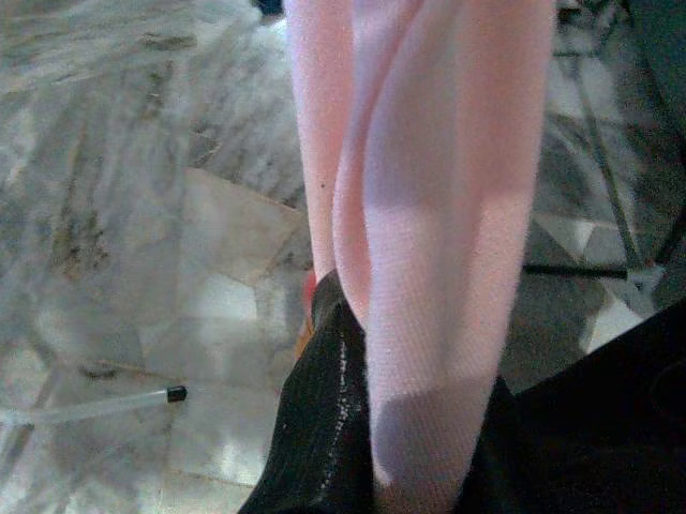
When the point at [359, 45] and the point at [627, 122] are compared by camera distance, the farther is the point at [627, 122].
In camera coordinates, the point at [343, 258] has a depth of 6.9 centimetres.
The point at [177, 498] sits 70.5 centimetres from the camera.
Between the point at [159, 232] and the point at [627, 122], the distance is 109.1 centimetres.
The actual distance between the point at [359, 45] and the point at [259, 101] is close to 118.6 centimetres.
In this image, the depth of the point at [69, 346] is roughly 85.9 centimetres.
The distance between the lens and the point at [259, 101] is 116.9 centimetres.
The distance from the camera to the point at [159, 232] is 97.0 centimetres.
